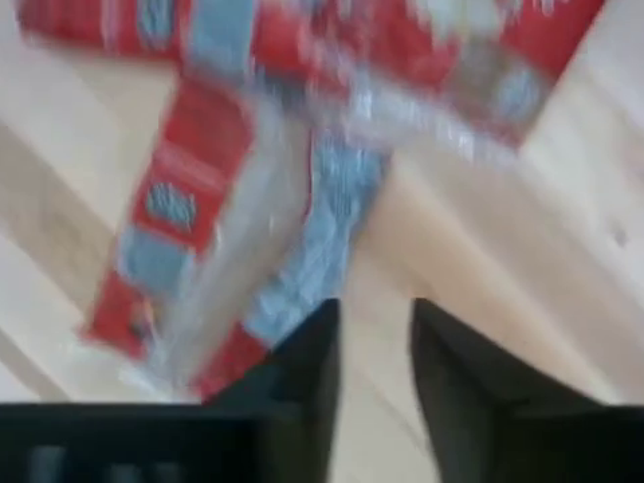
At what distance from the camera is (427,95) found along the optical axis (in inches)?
7.47

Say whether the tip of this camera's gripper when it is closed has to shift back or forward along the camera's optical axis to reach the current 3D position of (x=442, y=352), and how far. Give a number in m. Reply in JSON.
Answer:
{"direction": "back", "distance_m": 0.030}

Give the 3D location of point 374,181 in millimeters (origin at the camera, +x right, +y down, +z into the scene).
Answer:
(24, -27, 195)

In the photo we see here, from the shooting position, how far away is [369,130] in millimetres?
194

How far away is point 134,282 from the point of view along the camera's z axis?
0.677 feet

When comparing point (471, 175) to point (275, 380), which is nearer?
point (275, 380)

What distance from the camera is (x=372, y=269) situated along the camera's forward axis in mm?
202

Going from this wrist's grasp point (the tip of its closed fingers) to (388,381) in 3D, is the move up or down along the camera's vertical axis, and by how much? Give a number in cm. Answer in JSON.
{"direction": "down", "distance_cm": 4.9}

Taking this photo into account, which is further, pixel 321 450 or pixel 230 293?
pixel 230 293

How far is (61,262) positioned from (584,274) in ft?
0.849

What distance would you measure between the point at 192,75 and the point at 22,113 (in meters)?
0.103

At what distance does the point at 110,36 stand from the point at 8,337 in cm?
17.2

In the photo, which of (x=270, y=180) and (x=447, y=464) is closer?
(x=447, y=464)

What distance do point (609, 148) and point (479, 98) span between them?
5.8cm

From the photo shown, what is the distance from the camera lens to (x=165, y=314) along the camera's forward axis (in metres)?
0.207

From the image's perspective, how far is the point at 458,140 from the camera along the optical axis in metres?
0.191

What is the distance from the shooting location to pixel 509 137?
0.187 metres

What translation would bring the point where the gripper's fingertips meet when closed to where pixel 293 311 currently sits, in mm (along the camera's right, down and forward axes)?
(-26, 13, 91)

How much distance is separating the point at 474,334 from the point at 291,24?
0.522ft

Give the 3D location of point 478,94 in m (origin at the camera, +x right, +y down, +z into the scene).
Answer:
(0.068, -0.064, 0.186)

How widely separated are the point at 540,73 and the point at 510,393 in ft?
0.539

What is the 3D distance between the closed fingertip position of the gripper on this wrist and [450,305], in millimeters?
102

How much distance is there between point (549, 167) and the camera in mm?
184

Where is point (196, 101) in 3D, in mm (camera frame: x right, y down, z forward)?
(-56, -63, 195)

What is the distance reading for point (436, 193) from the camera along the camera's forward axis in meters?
0.196
